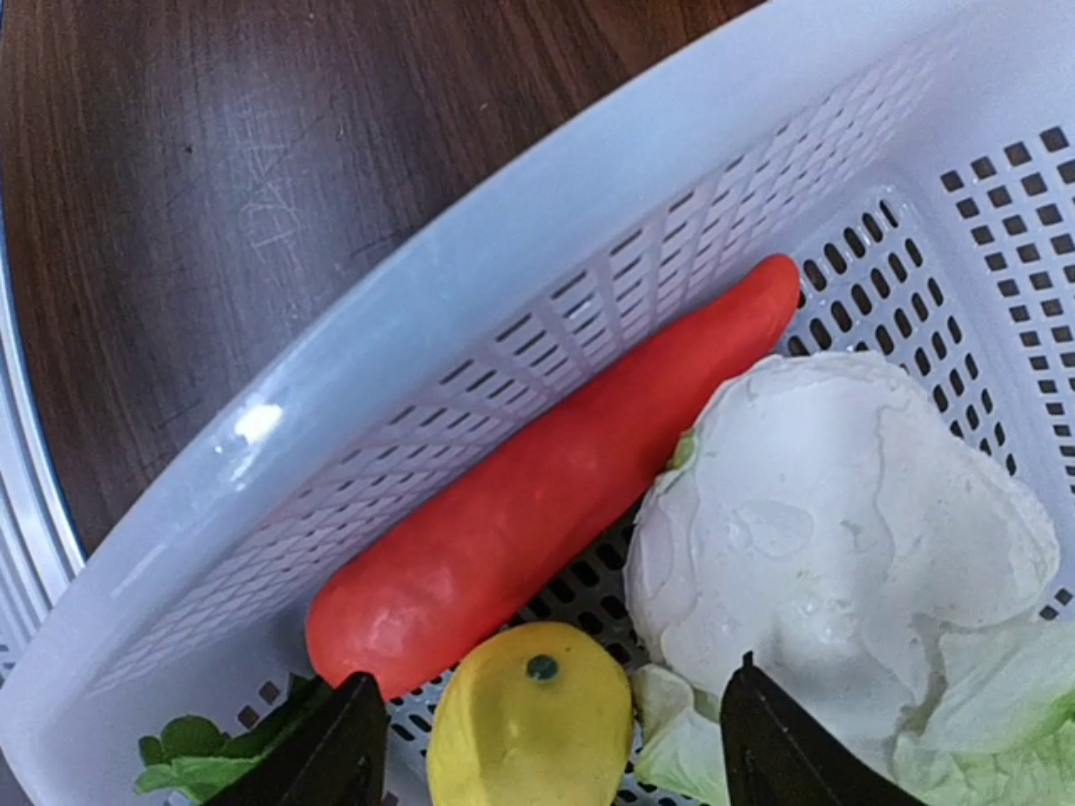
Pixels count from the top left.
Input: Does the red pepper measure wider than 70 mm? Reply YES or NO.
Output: NO
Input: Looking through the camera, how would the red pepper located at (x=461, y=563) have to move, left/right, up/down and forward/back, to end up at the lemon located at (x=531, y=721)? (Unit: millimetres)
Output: Right 18 mm, down 30 mm, back 24 mm
